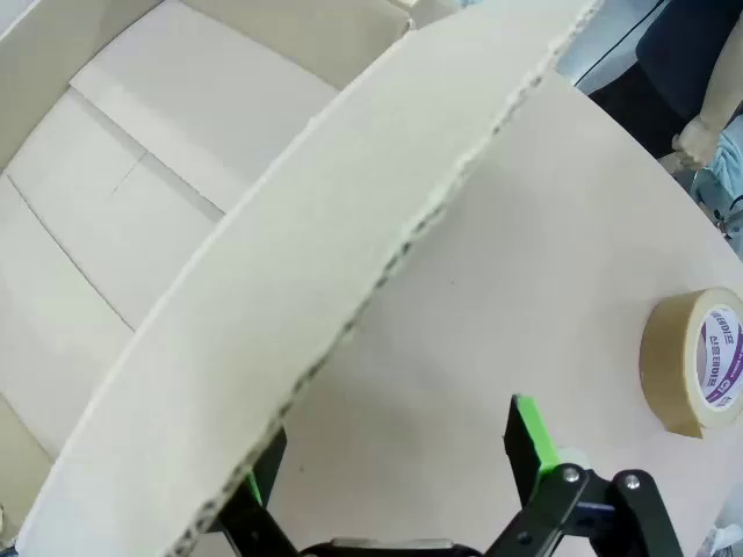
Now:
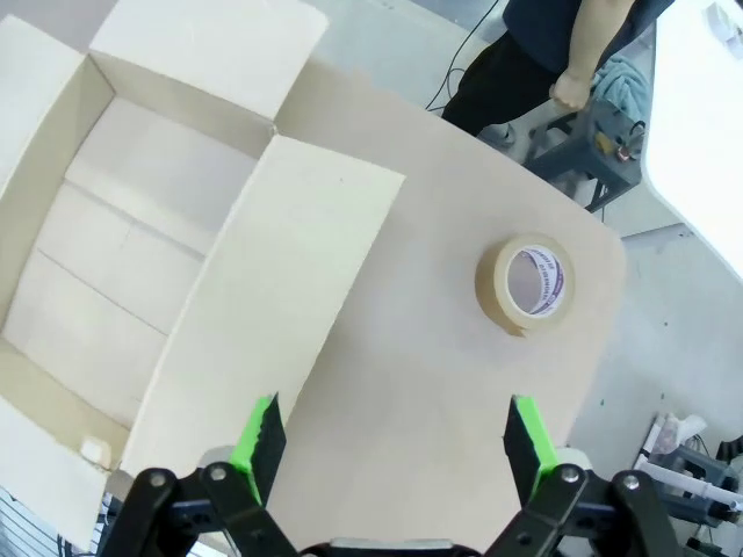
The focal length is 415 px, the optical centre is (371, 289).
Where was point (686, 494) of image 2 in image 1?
out of view
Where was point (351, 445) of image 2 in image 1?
out of view
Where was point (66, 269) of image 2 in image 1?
[33, 210]
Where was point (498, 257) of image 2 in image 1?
[691, 315]
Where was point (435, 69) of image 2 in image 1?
hidden
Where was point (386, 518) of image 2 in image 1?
out of view
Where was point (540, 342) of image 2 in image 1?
[693, 444]
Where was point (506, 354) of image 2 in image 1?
[656, 458]
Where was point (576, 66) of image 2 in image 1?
[710, 111]
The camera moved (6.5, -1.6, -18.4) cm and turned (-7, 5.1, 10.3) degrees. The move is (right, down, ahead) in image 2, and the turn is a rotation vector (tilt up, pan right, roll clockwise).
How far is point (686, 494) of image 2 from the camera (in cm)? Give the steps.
In image 1: out of view, so can't triangulate
Depth by eye ≈ 141.6 cm
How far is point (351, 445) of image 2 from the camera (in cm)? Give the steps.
In image 1: out of view, so can't triangulate
Depth by eye ≈ 44.5 cm
